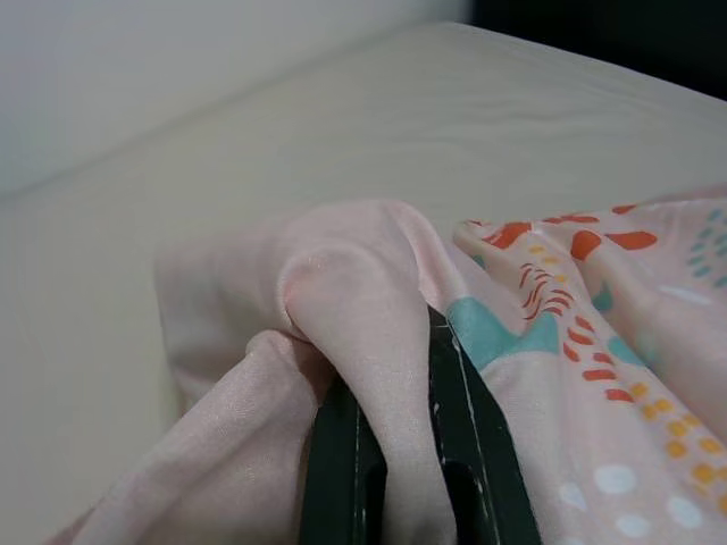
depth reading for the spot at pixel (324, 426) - 70 mm
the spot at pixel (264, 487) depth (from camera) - 81 mm
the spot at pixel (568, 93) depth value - 817 mm
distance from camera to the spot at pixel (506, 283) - 158 mm
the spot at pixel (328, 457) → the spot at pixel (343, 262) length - 39 mm
